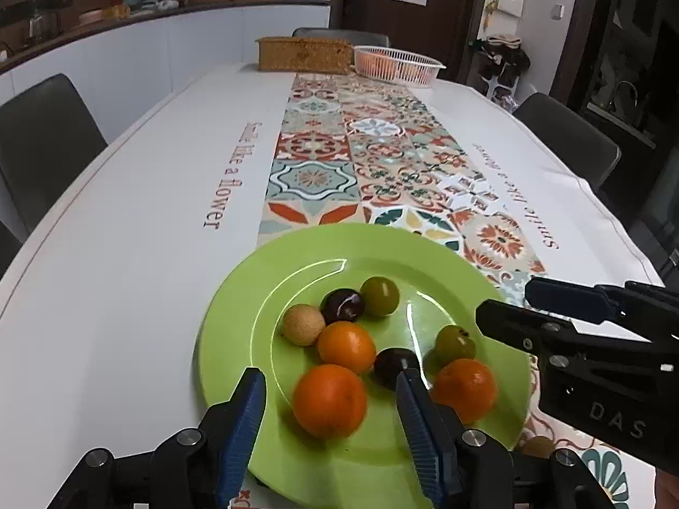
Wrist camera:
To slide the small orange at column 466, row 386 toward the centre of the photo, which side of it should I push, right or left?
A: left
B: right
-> B
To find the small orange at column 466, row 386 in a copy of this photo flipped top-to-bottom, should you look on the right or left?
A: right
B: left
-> A
